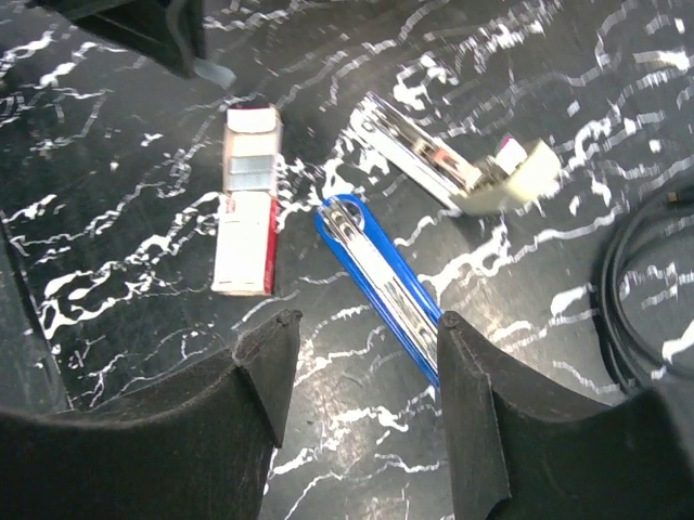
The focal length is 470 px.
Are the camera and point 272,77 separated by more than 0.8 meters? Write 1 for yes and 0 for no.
0

